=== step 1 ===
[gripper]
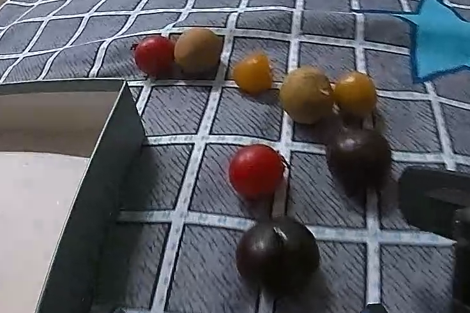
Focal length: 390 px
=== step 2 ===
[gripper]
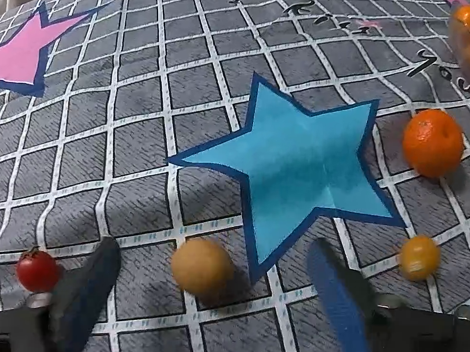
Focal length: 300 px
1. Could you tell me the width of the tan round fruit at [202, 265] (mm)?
27 mm
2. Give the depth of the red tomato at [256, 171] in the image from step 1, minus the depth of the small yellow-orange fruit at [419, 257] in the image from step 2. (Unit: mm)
46 mm
